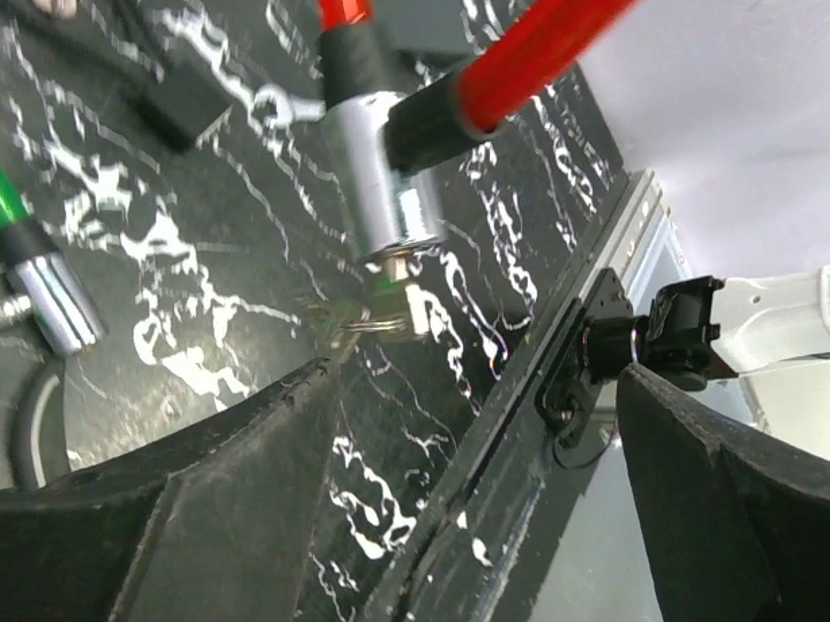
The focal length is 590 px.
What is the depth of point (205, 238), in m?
0.312
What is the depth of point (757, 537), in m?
0.074
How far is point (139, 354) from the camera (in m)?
0.280
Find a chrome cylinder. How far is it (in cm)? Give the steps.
Position in the image: (393, 216)
Edge pixels: (363, 96), (402, 254)
Span in pixels = √((402 − 363)² + (254 − 96)²) = 163 px
Physical span ≈ 4.1 cm
Depth = focal length × physical span / span in pixels = 590 × 4.1 / 163 = 14.8 cm
